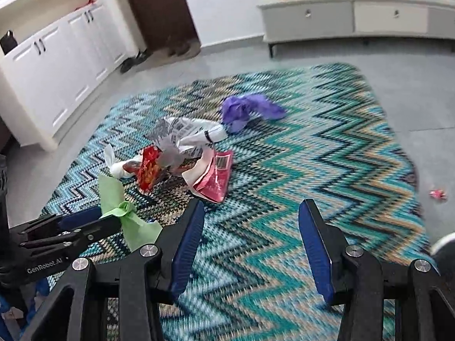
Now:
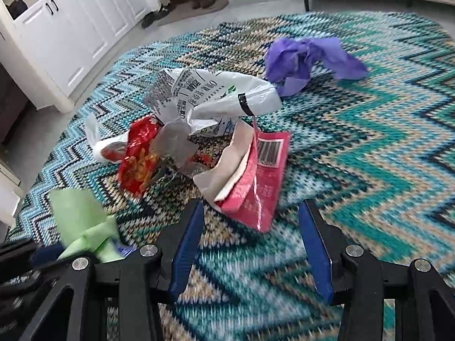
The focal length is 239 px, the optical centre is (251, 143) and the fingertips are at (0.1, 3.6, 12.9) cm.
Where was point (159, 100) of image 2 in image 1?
[159, 136]
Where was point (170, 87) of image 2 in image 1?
[167, 128]
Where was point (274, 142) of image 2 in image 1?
[225, 157]
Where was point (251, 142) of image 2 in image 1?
[212, 157]
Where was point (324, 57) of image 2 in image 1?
[257, 107]
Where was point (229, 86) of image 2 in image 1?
[199, 127]
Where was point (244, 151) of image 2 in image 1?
[208, 162]
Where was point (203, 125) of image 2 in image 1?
[186, 148]
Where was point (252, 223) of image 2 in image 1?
[213, 198]
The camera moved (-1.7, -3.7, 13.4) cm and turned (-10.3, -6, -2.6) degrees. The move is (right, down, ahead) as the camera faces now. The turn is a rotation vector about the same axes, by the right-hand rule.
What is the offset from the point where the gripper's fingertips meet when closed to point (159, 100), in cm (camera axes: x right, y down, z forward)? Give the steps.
Same point in image 1: (159, 136)
Lens distortion: small
With the camera's turn undone = (159, 136) rotated by (10.3, 6, 2.6) degrees = (186, 90)
Parallax in x = 186 - 159 = 27 px
Pixels from centre = 186 - 251 = -65 px
Depth = (focal length * move right - pixels from centre * move ahead) / parallax = (239 * (-1.7) - (-65) * 13.4) / 27 = (-406.3 - (-871)) / 27 = 464.7 / 27 = 17.2 cm
Right of the camera: about -7.0 cm
Down from the camera: about -3.3 cm
Offset = (right, down, depth) - fingertips = (-7.0, -3.3, 17.2) - (0.1, 3.6, 12.9) = (-7.1, -6.9, 4.3) cm
Between the fingers? no
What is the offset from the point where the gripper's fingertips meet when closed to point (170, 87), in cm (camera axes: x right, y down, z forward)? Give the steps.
Same point in image 1: (167, 128)
Lens distortion: too large to triangulate
Depth: about 16.6 cm
Right of the camera: about -6.0 cm
Down from the camera: about -4.2 cm
Offset = (right, down, depth) - fingertips = (-6.0, -4.2, 16.6) - (0.1, 3.6, 12.9) = (-6.1, -7.8, 3.7) cm
Between the fingers? no
